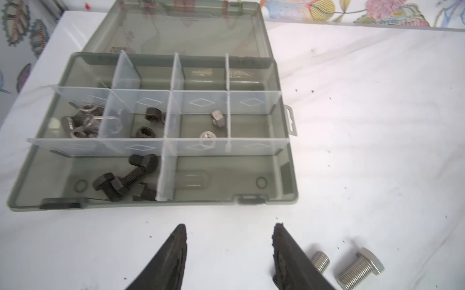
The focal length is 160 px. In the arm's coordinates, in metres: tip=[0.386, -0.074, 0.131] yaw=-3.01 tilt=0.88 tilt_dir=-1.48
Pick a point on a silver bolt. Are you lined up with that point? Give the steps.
Silver bolt: pixel (320, 260)
Spot straight below the gripper: (223, 225)
Gap right in the image ≈ 0.112 m
Gap up in the image ≈ -0.035 m
Image right, in the arm's axes = (cos(yaw), sin(yaw)) = (cos(-3.01), sin(-3.01)) = (-0.991, -0.131)
Image up, in the arm's axes = (-sin(yaw), cos(yaw)) = (0.131, -0.991)
Move = gap right × image right + gap up × image up = 0.112 × (-0.991, -0.131) + (-0.035) × (0.131, -0.991) = (-0.116, 0.020) m
Target = tip + move = (0.386, -0.074) + (-0.116, 0.020) = (0.270, -0.054) m
Distance to move = √((-0.116)² + 0.020²) = 0.118 m
Lined up (within 0.02 m)? 0.118 ≥ 0.02, so no
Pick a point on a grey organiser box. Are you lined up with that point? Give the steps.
Grey organiser box: pixel (236, 167)
Spot straight below the gripper: (223, 225)
Gap right in the image ≈ 0.018 m
Gap up in the image ≈ 0.070 m
Image right, in the arm's axes = (cos(yaw), sin(yaw)) = (cos(-3.01), sin(-3.01)) = (-0.991, -0.131)
Image up, in the arm's axes = (-sin(yaw), cos(yaw)) = (0.131, -0.991)
Move = gap right × image right + gap up × image up = 0.018 × (-0.991, -0.131) + 0.070 × (0.131, -0.991) = (-0.009, -0.072) m
Target = tip + move = (0.386, -0.074) + (-0.009, -0.072) = (0.377, -0.146) m
Distance to move = √((-0.009)² + (-0.072)²) = 0.073 m
Lined up (within 0.02 m)? 0.073 ≥ 0.02, so no
